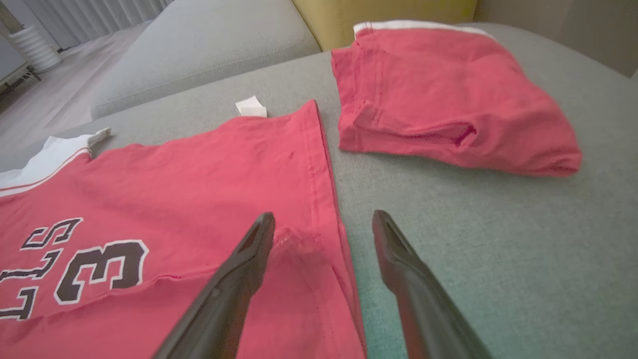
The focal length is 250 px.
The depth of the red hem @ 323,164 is 197 millimetres.
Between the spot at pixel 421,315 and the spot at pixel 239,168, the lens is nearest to the spot at pixel 421,315.
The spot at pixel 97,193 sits 222 millimetres from the camera.
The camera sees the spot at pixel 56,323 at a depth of 162 millimetres.
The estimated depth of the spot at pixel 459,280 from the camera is 141 millimetres.
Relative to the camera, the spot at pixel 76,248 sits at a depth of 195 millimetres.
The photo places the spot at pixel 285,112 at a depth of 259 millimetres.
